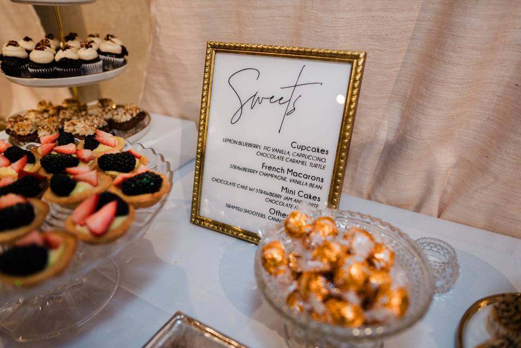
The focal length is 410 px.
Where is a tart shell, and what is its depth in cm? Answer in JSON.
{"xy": [105, 236], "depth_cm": 36.7}
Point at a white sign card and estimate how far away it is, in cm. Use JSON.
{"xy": [271, 134], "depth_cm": 48.4}
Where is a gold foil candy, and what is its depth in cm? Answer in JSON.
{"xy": [343, 313], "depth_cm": 32.3}
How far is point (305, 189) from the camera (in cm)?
47.4
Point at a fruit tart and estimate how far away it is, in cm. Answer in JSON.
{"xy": [100, 218], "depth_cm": 36.5}
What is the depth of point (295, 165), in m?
0.475
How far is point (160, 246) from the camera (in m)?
0.517
